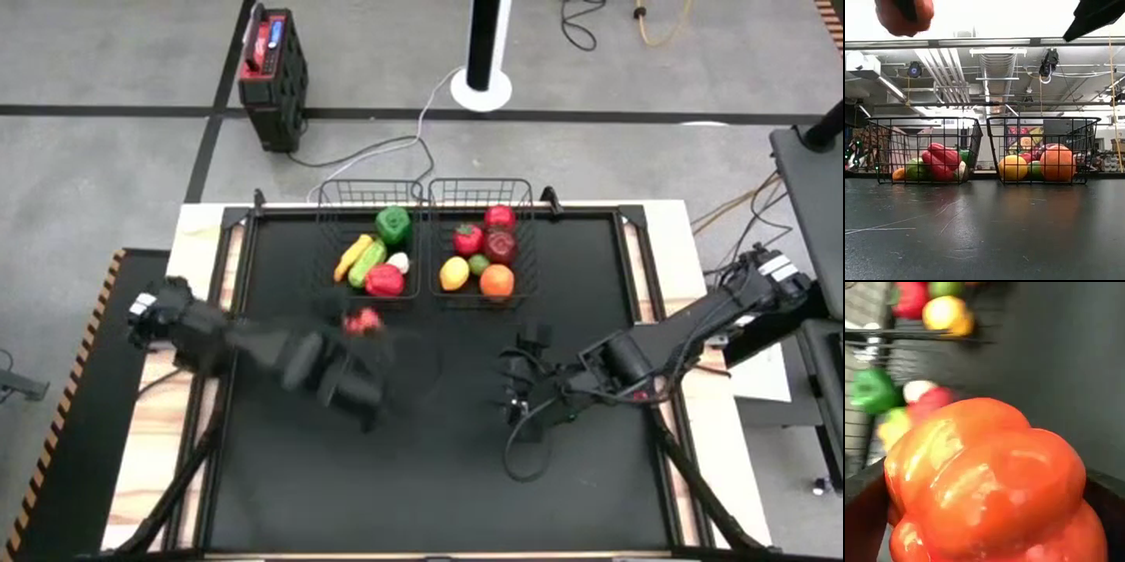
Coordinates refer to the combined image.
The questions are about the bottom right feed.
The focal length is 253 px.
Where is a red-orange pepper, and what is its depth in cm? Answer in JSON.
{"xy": [988, 488], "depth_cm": 6.4}
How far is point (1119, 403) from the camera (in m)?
0.28
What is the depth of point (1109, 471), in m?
0.28
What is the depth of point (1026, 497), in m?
0.06
